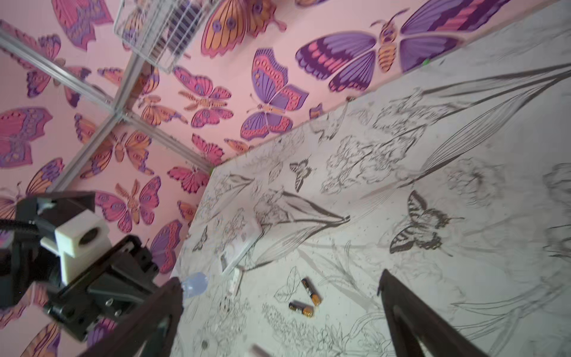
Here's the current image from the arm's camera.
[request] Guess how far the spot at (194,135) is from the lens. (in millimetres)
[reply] 797 millimetres, roughly.
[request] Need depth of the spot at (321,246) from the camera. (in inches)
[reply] It's roughly 13.9 inches from the lens.
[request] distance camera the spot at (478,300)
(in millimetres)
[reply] Roughly 204 millimetres from the viewpoint.
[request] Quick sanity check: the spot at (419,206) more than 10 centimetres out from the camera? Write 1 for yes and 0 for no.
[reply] 1
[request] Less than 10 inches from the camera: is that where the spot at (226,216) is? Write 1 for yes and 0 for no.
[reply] 0
